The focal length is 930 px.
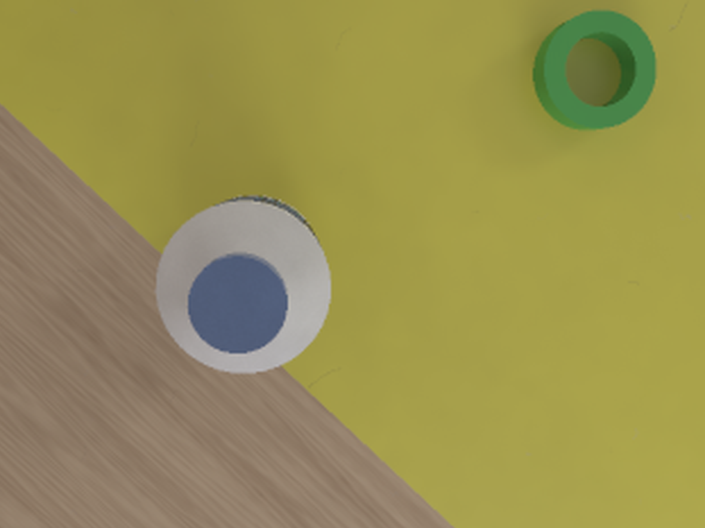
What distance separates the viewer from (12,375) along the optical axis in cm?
41.9

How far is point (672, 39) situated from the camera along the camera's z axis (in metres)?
0.42

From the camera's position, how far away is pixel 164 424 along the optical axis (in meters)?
0.42

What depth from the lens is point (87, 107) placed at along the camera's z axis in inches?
16.13

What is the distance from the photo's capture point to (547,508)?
1.449ft

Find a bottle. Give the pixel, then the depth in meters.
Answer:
(243, 284), 0.284 meters

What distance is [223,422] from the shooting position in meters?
0.43

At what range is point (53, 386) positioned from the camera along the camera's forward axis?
0.42 metres

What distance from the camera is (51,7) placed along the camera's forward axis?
1.328 feet
